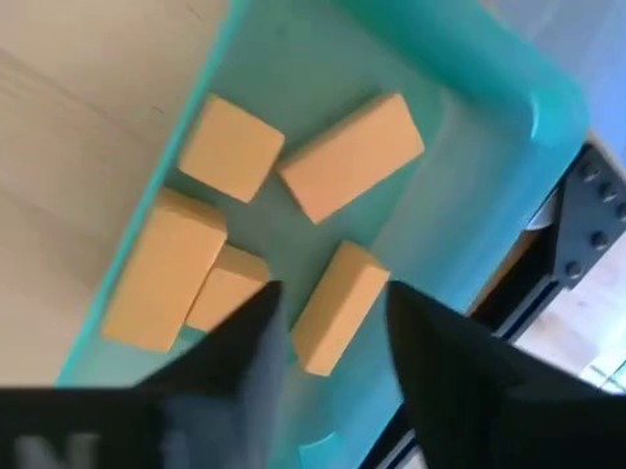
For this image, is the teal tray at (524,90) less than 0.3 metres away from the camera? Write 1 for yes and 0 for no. 1
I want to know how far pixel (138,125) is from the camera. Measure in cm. Roughly 16.5 centimetres from the viewpoint.
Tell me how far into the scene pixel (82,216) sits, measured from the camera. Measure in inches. 6.8 inches, roughly.
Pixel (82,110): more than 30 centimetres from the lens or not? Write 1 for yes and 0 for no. 0
